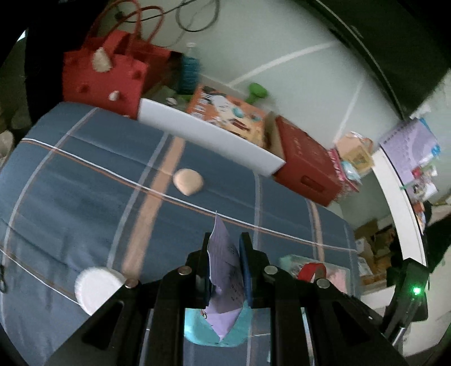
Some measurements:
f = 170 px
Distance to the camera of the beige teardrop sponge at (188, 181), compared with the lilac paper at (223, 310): farther.
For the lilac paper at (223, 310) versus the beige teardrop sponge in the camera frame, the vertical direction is down.
